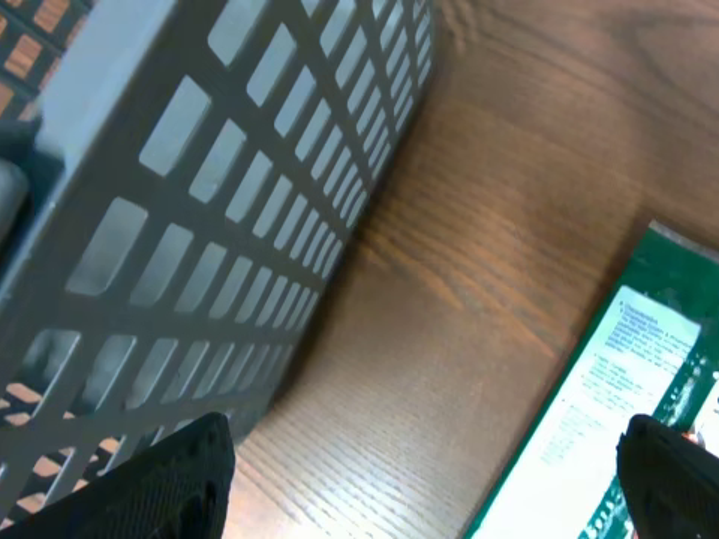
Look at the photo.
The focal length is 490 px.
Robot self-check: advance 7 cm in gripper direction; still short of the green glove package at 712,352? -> yep
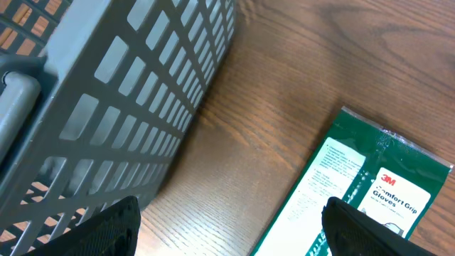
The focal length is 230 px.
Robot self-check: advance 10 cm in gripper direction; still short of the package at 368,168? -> yep
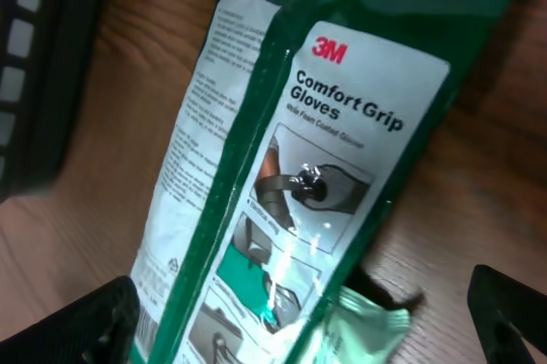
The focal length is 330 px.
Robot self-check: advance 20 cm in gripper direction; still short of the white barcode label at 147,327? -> nope
